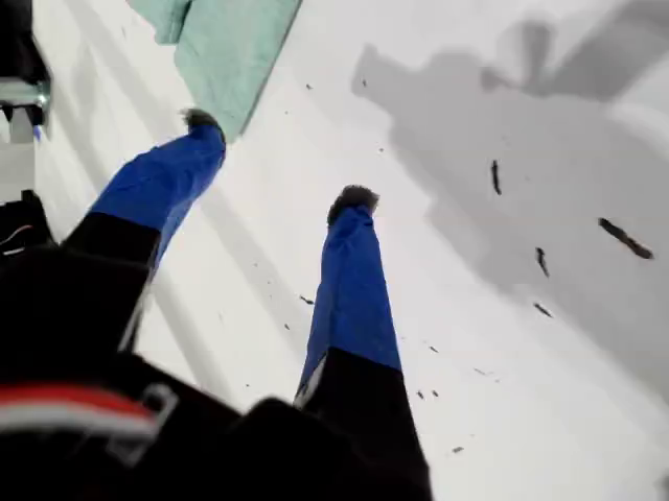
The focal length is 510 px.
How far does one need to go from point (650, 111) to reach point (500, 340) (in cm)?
10.5

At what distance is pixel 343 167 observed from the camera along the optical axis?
259 millimetres

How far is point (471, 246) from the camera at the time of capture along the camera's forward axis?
0.215 metres

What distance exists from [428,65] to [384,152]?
0.044m

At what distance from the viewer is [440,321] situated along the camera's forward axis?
0.241 metres

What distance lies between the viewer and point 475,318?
224 millimetres

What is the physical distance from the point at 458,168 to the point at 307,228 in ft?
0.367

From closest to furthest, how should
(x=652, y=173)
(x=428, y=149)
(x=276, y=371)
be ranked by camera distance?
(x=652, y=173)
(x=428, y=149)
(x=276, y=371)

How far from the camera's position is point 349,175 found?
0.257m

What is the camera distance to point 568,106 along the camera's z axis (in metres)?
0.170

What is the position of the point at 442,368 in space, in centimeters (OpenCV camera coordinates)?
(5.4, 5.7, 24.8)

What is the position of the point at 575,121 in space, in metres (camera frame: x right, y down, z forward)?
(0.080, -0.043, 0.170)

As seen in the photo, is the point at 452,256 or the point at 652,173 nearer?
the point at 652,173

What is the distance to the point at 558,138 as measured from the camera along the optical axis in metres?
0.175

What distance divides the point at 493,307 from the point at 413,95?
0.312ft

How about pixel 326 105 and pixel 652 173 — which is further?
pixel 326 105

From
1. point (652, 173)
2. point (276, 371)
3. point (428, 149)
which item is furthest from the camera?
point (276, 371)

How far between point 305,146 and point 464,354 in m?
0.135

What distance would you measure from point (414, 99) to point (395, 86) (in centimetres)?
1.2

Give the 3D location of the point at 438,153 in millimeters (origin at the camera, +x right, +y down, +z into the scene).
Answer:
(44, -40, 213)

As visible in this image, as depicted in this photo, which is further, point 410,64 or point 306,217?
point 306,217

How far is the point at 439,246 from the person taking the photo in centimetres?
22.8

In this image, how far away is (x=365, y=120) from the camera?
0.782ft
